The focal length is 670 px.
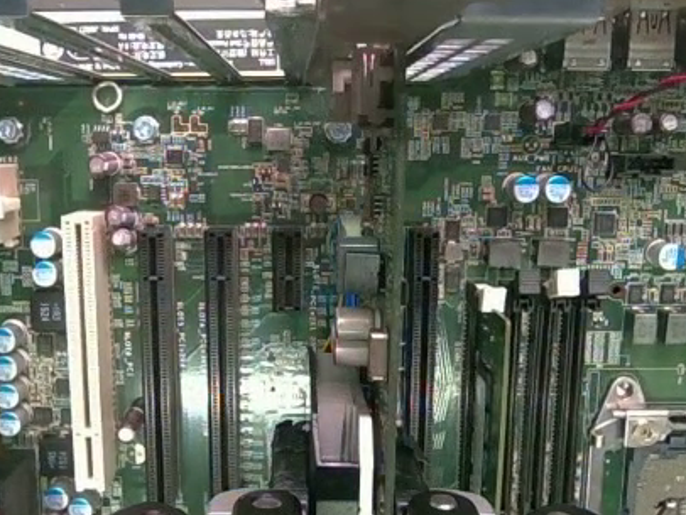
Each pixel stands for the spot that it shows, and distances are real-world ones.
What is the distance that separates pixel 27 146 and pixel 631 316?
194 millimetres

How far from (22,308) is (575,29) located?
6.97 inches

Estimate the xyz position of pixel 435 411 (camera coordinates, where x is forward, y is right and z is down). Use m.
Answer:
(0.215, 0.029, 0.049)

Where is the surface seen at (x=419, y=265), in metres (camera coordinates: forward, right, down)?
(0.201, 0.023, 0.002)

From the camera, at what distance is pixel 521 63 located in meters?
0.192

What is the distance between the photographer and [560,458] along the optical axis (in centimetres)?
21.9

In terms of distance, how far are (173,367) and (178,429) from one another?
0.068ft

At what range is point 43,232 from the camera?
194 millimetres

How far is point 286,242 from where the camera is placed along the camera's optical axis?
20.0 centimetres

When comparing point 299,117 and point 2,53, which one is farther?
point 299,117

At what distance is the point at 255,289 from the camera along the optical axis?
0.207 m

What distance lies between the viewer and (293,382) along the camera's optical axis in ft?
0.695

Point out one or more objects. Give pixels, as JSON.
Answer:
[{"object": "gpu", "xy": [343, 456]}]

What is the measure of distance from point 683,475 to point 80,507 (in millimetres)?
195

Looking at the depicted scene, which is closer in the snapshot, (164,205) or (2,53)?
(2,53)

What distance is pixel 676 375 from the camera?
219 millimetres

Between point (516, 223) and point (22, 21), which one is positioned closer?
point (22, 21)

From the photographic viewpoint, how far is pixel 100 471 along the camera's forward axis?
20.0 centimetres
